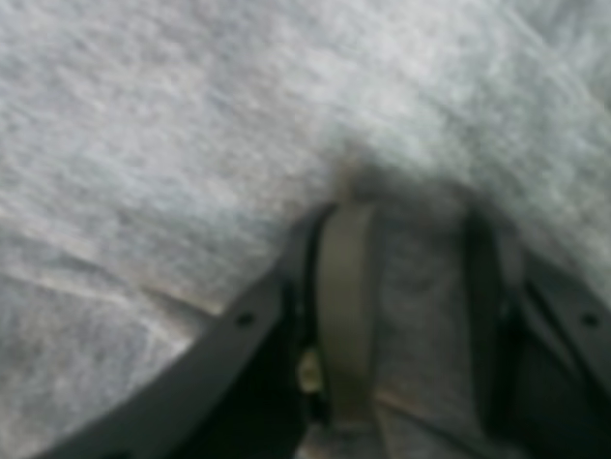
Seen from the camera, the spot at pixel column 141, row 54 lies at a depth of 5 in.
Seen from the camera, the spot at pixel column 210, row 148 lies at a depth of 5 in.
Seen from the camera, the grey cloth at column 420, row 94 lies at a depth of 4 in.
